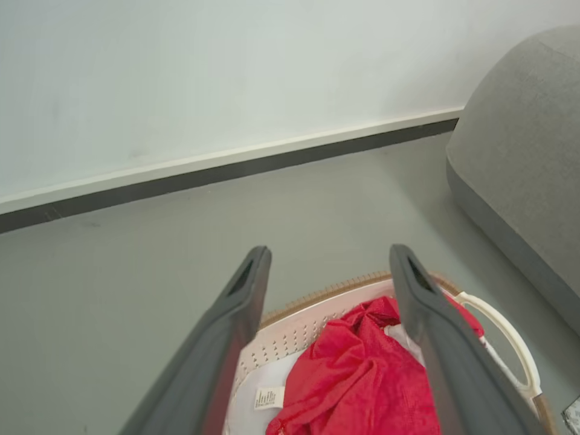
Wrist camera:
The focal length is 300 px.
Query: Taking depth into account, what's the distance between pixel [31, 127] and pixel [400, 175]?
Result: 668 mm
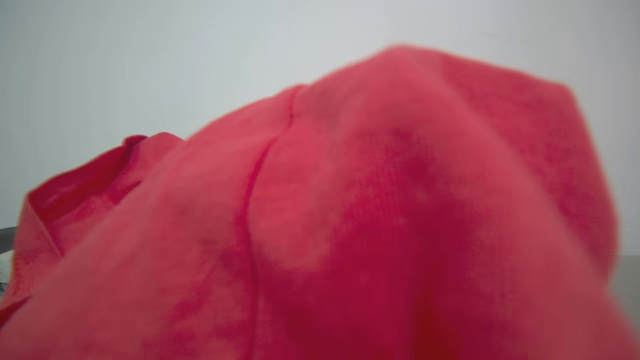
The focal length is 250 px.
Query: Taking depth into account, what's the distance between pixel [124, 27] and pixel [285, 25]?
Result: 392 mm
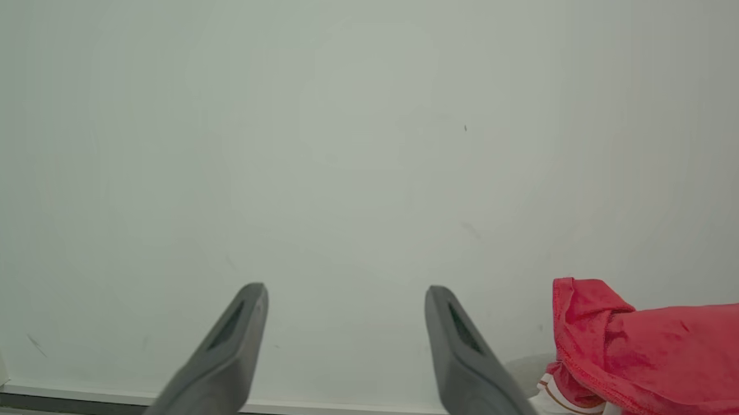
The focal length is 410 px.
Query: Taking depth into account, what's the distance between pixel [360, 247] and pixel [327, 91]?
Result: 254 mm
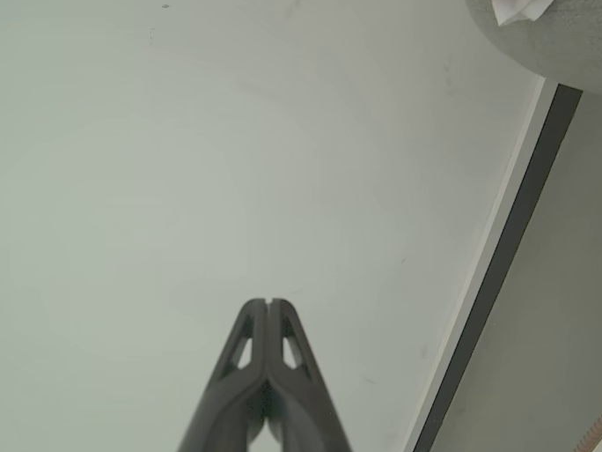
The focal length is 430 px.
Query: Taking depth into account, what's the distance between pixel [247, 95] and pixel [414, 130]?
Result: 247 mm
